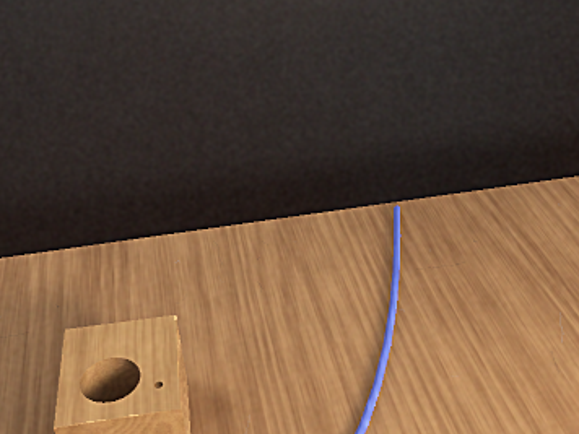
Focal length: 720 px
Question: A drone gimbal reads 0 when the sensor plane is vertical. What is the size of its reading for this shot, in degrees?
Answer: Approximately 36°.

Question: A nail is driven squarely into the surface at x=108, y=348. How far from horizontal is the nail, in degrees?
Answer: Approximately 90°.

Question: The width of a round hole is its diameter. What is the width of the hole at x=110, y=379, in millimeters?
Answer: Approximately 34 millimeters.

